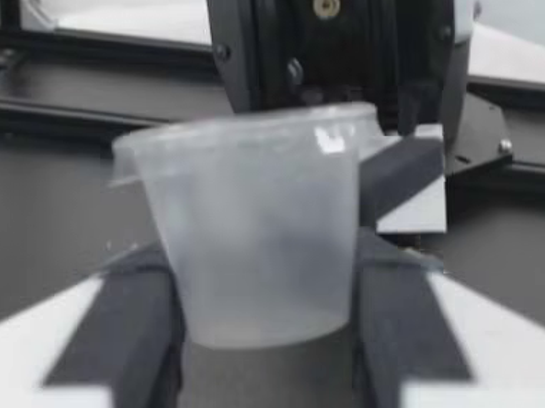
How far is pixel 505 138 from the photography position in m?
0.67

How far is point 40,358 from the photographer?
0.08 meters

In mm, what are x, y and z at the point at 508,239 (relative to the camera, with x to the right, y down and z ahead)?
(150, 23, 583)

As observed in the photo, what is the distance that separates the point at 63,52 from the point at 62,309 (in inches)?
30.53

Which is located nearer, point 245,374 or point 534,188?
point 245,374

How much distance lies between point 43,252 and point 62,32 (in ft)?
1.23

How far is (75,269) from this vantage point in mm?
506

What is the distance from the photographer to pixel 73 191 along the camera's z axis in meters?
0.59

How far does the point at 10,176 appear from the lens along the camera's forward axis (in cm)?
60.3

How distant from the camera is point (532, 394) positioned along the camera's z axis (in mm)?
70

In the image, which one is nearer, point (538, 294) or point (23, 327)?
point (23, 327)

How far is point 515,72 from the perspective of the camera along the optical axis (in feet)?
2.90

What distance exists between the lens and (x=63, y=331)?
0.08 metres

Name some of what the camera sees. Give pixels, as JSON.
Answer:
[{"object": "cup", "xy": [253, 228]}]

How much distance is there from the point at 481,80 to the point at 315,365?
17.12 inches

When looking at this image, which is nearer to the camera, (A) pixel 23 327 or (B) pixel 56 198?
(A) pixel 23 327

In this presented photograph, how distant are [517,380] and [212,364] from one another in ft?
1.24

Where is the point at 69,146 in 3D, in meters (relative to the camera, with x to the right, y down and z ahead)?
(-0.145, -0.041, 0.652)
